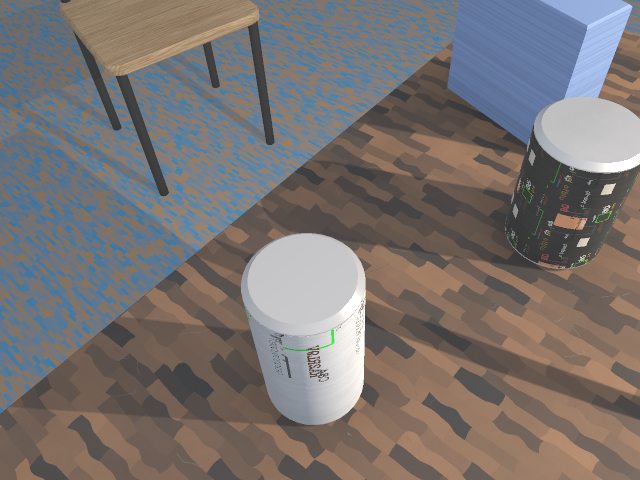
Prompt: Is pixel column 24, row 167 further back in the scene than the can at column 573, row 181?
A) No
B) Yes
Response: B

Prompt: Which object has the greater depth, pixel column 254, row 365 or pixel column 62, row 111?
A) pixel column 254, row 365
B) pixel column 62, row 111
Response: B

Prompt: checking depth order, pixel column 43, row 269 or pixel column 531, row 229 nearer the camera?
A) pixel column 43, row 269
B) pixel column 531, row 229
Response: B

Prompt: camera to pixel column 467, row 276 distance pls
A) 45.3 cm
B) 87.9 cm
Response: A

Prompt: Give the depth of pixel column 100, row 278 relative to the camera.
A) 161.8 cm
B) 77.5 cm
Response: A

